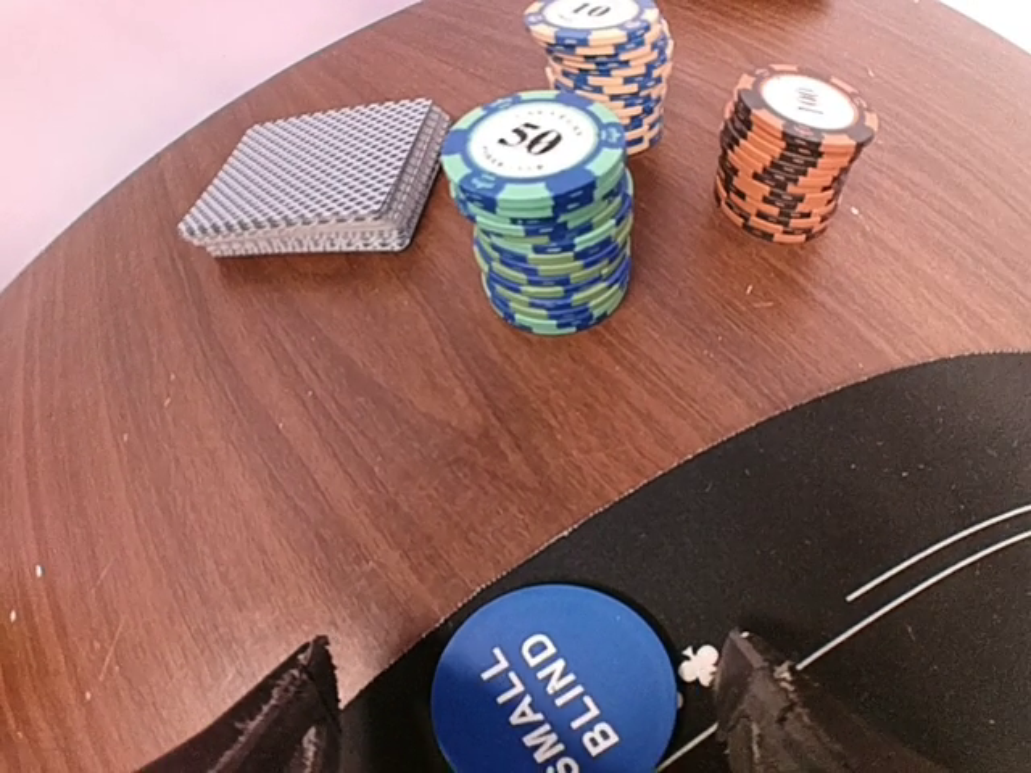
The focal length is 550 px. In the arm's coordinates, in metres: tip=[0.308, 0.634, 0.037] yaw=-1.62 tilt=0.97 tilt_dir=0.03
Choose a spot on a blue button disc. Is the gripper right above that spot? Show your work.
Blue button disc: at (556, 680)
Going straight down, the gripper lands at: (535, 675)
Error right in the picture ≈ 0.004 m
Error up in the picture ≈ -0.001 m
Picture right, in the arm's axes = (cos(yaw), sin(yaw)) = (cos(-1.62), sin(-1.62)) = (-0.049, -0.999)
Picture up, in the arm's axes = (-sin(yaw), cos(yaw)) = (0.999, -0.049)
Move = error right * picture right + error up * picture up = 0.004 * (-0.049, -0.999) + (-0.001) * (0.999, -0.049) = (-0.001, -0.004) m
New position = tip + move = (0.308, 0.634) + (-0.001, -0.004) = (0.307, 0.630) m
Length of the move = sqrt((-0.001)^2 + (-0.004)^2) = 0.004 m
Lined up (within 0.02 m)? 0.004 < 0.02, so yes
